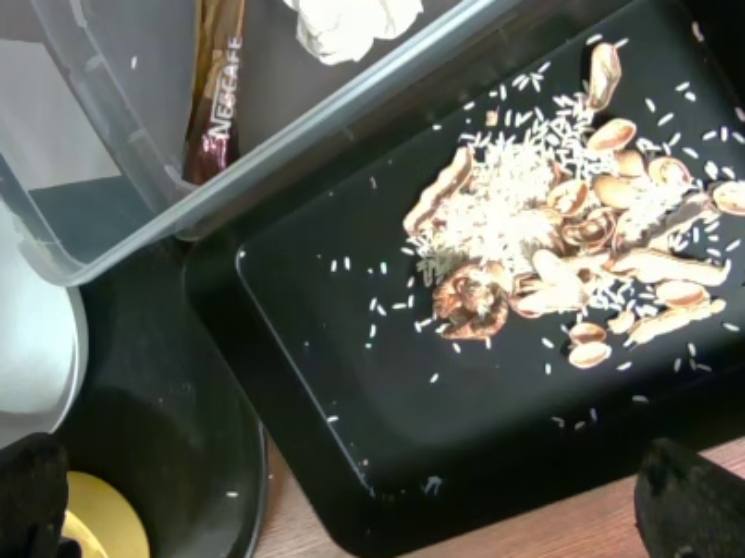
Query: To line the hand up with the yellow bowl near x=104, y=525, how far left or right, and how far up or down?
Result: Pointing the fingers straight at the yellow bowl near x=104, y=525 calls for a shift of 14.8 centimetres to the left and 23.0 centimetres down.
Query: Need the left-right offset of the black rectangular tray near x=437, y=436 wrt the fingertips.
Result: Measured left/right from the fingertips, the black rectangular tray near x=437, y=436 sits 4.7 centimetres to the right.
Query: Forward gap along the tool axis between gripper tips and the black rectangular tray near x=437, y=436?
Result: For the fingertips to be even with the black rectangular tray near x=437, y=436, the arm must advance 18.0 centimetres.
Query: Moving forward 7 centimetres along where it's aimed, does the hand stay short of the yellow bowl near x=104, y=525? Yes or no?
Result: Yes
